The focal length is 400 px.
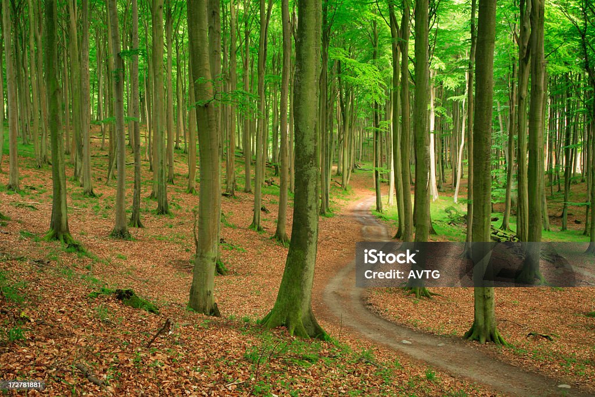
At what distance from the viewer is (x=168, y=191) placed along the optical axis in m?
23.4

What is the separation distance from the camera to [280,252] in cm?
1684

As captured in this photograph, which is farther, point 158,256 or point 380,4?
point 380,4

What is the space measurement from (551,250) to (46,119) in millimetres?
26525

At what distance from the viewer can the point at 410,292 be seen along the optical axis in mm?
13047

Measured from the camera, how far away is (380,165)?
33312mm

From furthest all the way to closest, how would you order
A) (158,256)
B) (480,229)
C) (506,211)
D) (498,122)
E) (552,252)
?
(498,122)
(506,211)
(552,252)
(158,256)
(480,229)

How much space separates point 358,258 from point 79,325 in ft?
44.1

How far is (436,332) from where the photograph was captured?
10008mm

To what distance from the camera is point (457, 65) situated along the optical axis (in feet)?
84.6

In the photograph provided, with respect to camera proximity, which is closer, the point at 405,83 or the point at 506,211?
the point at 405,83

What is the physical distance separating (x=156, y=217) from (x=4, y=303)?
12.8 m

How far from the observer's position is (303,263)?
24.7 feet

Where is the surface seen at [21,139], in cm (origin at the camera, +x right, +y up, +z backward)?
(-2252, 483, -3250)

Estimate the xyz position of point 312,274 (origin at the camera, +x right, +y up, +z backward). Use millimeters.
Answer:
(285, -1451, -7660)

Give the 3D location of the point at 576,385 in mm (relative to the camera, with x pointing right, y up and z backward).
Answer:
(5087, -3399, -7266)

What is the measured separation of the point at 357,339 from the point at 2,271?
6913mm

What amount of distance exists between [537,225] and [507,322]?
15.1 feet

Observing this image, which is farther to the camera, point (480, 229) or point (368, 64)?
point (368, 64)

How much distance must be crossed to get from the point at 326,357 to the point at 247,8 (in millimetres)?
19292

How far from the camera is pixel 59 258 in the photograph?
956 centimetres

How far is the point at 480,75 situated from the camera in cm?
894

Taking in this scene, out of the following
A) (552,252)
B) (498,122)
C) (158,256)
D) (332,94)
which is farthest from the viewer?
(498,122)
